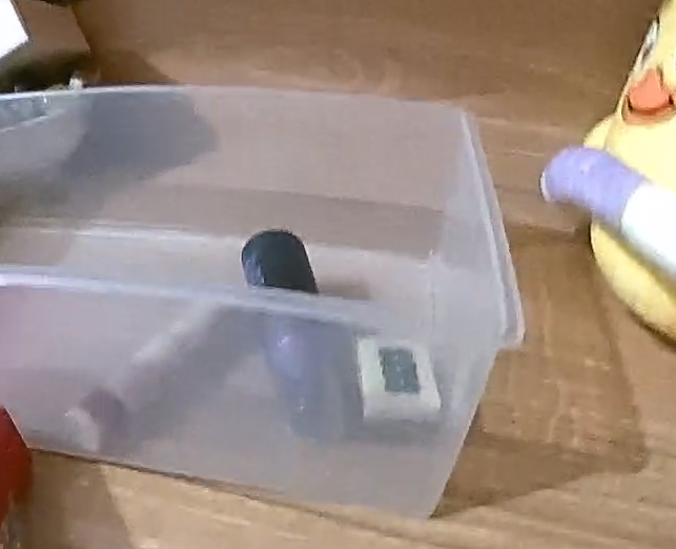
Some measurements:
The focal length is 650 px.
Give me the depth of pixel 475,257. No need to be exact.

As far as I can tell, pixel 475,257 is 20 centimeters from the camera.

For the log: distance between pixel 105,169 and pixel 657,496? No need to be exact.

As the crow flies, pixel 105,169 to pixel 657,496 is 28 centimeters.

does the camera sit more than 40 centimeters from pixel 443,162
Yes or no?

No

